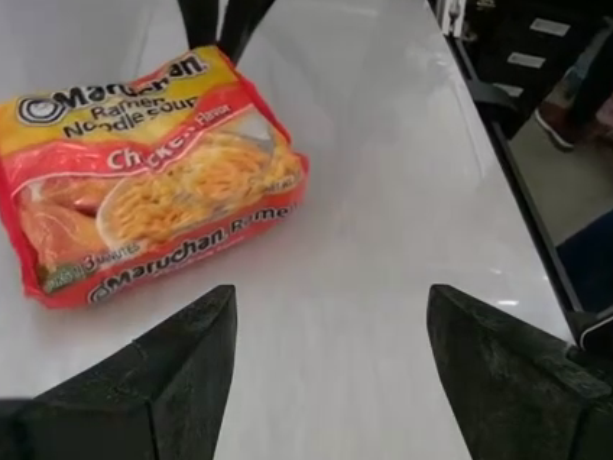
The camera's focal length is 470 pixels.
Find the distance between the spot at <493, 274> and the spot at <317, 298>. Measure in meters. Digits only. 0.100
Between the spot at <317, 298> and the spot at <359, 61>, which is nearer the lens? spot at <317, 298>
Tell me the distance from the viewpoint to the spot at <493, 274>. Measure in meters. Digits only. 0.252
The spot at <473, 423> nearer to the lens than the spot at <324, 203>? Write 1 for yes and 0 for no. 1
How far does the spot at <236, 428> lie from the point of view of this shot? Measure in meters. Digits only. 0.179
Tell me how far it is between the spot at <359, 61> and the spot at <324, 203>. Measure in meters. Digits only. 0.144
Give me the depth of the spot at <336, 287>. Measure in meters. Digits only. 0.227
